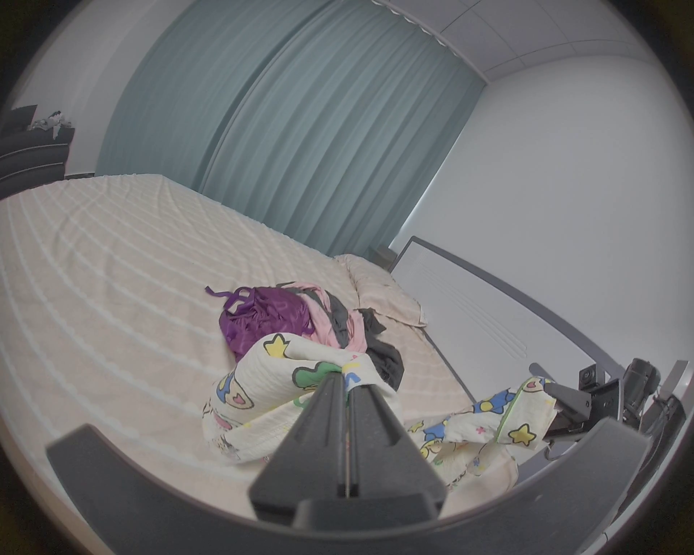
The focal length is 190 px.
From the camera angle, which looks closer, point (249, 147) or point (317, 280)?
point (317, 280)

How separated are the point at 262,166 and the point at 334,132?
0.63 meters

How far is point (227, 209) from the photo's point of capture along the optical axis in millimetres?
1034

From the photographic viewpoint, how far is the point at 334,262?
1.25m

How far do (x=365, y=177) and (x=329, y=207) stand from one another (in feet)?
1.29

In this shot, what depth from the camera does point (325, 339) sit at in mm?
424

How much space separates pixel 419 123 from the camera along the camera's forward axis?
130.1 cm

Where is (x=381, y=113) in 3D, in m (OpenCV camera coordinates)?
(0.296, -1.351, 1.229)

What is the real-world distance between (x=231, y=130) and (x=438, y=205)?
1741mm

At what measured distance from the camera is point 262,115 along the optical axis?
3.590 feet

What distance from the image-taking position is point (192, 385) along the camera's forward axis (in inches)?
8.63

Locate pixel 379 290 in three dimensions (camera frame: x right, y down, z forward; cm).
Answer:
(16.3, 6.2, 91.3)

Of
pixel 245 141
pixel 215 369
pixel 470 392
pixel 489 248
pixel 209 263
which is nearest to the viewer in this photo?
pixel 215 369

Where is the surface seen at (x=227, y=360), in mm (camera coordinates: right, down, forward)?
(-222, 156, 299)

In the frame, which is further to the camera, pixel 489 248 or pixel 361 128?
pixel 361 128

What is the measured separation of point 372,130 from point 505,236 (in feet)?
4.17

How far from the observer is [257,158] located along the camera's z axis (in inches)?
48.38

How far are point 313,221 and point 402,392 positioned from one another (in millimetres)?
1366

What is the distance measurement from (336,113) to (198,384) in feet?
5.76

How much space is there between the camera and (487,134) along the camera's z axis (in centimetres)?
103.7

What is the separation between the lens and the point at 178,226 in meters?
0.56

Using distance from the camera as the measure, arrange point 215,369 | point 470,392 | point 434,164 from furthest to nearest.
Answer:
point 434,164, point 470,392, point 215,369

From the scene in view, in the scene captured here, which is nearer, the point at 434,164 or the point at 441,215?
the point at 441,215
